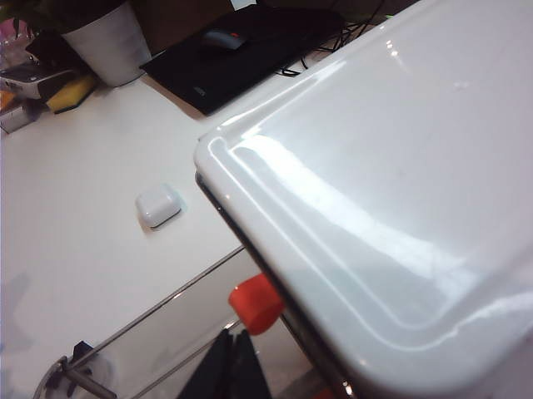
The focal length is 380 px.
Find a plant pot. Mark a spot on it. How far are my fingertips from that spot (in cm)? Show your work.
Where the fingertips would meet: at (235, 345), depth ≈ 9.6 cm
Plant pot: at (110, 43), depth ≈ 79.3 cm
Forward = object depth - fingertip depth = 79.3 - 9.6 = 69.7 cm
Right of the fingertips ≈ -32.6 cm
Down from the fingertips ≈ -36.0 cm
Distance = √(forward² + right² + down²) = √(69.7² + (-32.6)² + (-36.0)²) = 85.0 cm
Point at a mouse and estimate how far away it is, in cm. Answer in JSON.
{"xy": [215, 37], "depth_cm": 66.9}
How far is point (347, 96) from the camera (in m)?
0.141
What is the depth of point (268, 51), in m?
0.607
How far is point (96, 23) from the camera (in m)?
0.760
